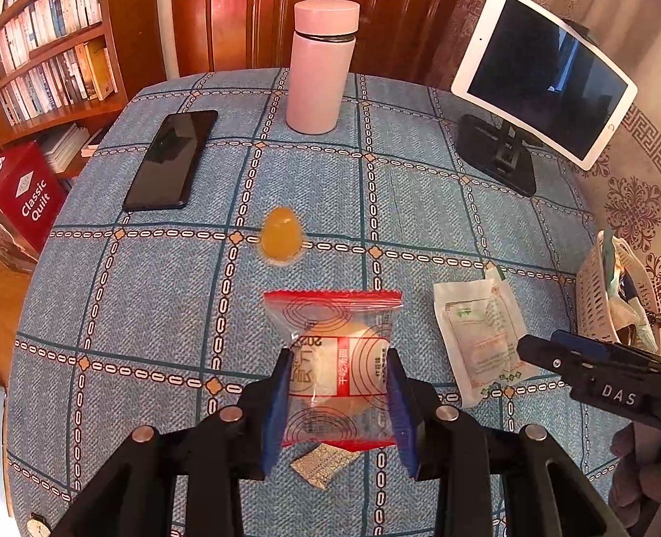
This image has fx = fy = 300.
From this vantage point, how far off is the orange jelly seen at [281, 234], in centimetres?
Somewhere near 23 cm.
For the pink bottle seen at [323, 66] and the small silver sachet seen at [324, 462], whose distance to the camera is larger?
The pink bottle is further.
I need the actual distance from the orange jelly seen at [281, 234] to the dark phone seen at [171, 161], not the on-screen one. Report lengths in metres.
Approximately 0.17 m.
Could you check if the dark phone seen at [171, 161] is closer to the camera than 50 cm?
Yes.
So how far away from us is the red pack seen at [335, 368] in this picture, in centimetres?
The red pack seen at [335, 368] sits about 10 cm away.
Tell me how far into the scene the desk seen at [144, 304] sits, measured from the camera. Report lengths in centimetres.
About 22 cm from the camera.
